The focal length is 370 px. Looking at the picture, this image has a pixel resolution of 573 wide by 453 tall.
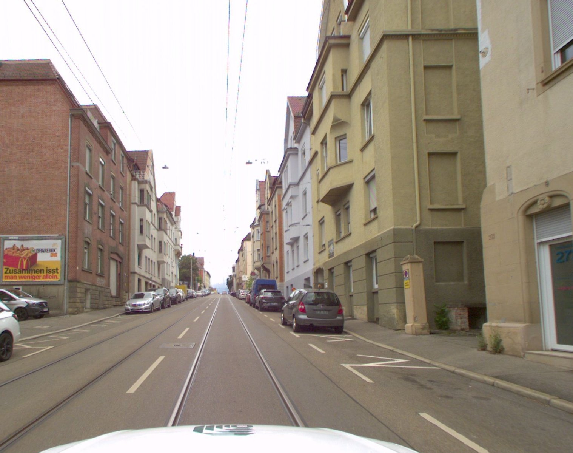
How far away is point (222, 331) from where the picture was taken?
41.0ft

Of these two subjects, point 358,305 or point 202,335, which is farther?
point 358,305

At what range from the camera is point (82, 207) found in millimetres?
21685

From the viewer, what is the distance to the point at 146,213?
37.3m

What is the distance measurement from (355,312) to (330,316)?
439 centimetres

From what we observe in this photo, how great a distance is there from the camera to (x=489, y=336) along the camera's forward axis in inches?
349

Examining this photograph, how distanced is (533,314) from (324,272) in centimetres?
1431

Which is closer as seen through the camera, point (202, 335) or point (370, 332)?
point (202, 335)

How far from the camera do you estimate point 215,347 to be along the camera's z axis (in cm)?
907

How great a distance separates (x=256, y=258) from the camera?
58390 mm

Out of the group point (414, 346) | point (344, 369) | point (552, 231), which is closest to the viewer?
point (344, 369)

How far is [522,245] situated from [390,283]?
5694 mm

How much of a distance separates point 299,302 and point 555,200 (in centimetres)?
751

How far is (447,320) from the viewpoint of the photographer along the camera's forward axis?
43.7 feet

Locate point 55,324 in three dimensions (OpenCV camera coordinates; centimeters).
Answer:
(-1046, 425, 1457)

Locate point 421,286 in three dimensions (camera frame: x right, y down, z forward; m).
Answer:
(4.16, 1.99, 12.60)

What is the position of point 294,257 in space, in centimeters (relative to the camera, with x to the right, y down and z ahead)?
(42, 275, 3259)

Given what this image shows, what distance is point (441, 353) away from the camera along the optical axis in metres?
8.91

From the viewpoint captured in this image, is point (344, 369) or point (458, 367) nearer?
point (344, 369)

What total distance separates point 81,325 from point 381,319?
1307 centimetres

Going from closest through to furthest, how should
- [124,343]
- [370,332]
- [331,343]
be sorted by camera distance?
[124,343] < [331,343] < [370,332]

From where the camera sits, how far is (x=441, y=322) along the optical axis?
1344cm

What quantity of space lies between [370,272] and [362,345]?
5349 mm
